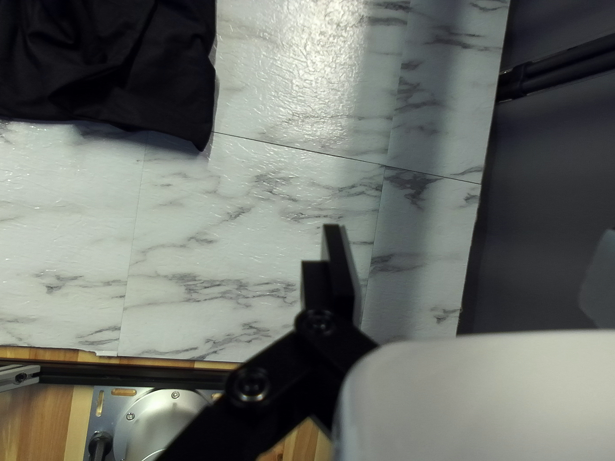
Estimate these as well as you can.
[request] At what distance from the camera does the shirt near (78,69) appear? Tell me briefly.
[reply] I'd say 45.7 cm.
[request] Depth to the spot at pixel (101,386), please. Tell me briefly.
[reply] About 51.0 cm.
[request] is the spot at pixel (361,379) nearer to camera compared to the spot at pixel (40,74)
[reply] yes
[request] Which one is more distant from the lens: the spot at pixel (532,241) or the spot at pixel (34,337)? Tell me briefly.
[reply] It's the spot at pixel (532,241).
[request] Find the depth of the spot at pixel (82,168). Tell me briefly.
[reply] About 48.5 cm from the camera.
